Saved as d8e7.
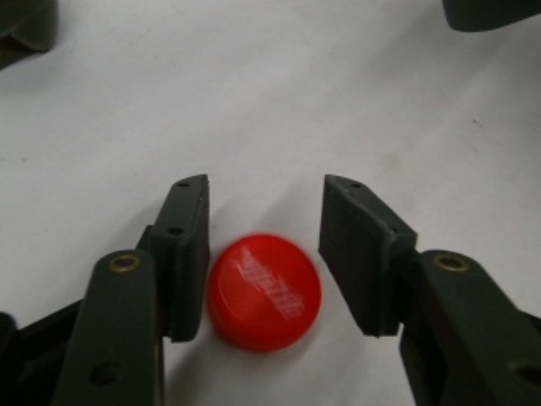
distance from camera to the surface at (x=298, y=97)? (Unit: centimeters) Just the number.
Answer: 14.2
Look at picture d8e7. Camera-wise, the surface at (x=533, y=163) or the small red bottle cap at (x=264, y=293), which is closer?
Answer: small red bottle cap at (x=264, y=293)
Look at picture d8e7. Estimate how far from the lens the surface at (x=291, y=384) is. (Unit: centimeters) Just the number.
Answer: 9.8
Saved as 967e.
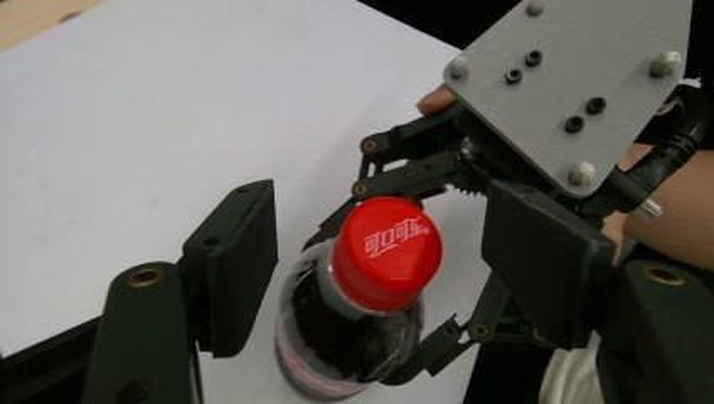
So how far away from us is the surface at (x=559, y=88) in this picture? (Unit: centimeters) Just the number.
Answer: 10.6
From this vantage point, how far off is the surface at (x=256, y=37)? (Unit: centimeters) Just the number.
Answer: 41.6
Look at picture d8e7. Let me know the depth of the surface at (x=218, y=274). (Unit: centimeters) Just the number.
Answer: 8.3
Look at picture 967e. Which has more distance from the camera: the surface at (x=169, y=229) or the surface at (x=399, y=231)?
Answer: surface at (x=169, y=229)
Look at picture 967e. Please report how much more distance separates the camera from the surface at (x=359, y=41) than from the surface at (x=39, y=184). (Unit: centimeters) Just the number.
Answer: 18.0
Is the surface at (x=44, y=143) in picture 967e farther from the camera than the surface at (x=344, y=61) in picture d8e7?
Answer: yes
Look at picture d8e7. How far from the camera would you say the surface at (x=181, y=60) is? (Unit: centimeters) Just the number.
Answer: 13.6
